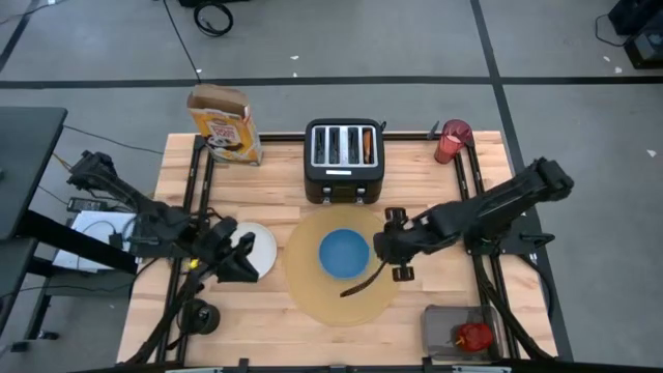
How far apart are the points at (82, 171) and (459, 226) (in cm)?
84.2
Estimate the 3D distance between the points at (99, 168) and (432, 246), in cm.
73.6
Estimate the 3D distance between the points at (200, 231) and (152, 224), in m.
0.10
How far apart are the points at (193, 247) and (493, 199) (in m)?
0.61
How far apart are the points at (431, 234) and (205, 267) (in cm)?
46.3
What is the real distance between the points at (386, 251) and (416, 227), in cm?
8.1
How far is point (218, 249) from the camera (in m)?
0.67
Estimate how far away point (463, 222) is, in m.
0.65
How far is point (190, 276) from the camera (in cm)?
60.2
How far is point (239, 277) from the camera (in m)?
0.66
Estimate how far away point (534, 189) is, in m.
0.63
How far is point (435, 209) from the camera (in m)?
0.67
